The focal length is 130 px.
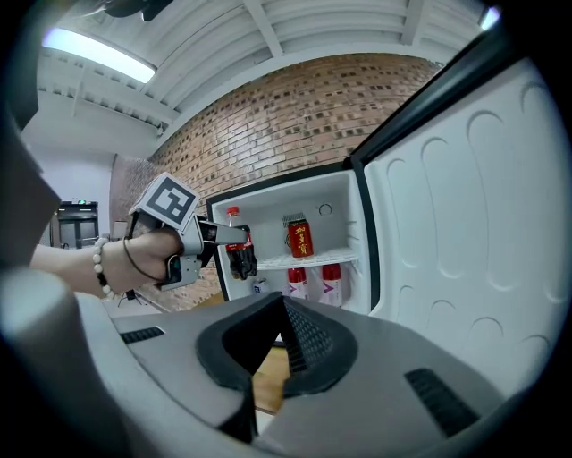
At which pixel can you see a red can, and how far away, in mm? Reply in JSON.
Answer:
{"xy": [299, 237], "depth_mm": 376}

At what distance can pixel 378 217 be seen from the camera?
185 millimetres

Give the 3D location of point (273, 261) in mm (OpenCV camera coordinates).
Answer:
(-38, 112, 415)

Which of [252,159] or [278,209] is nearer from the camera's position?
[278,209]

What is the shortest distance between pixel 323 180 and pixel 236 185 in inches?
31.41

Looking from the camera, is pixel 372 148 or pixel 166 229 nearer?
pixel 166 229

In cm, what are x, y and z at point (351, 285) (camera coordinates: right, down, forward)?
(22.0, 20.1, 40.6)

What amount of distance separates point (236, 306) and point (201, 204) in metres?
1.203

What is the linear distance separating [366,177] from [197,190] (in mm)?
1263

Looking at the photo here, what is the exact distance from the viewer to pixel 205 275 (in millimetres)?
1065

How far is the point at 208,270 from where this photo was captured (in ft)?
3.429

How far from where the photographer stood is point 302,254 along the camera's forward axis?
37.6 cm

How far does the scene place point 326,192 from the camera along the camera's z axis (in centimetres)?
40.6

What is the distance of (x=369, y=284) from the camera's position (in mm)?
257

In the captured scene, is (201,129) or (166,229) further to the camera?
(201,129)

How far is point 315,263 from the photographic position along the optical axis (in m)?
0.329

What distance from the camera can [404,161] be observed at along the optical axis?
0.422 ft

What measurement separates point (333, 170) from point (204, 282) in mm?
1337
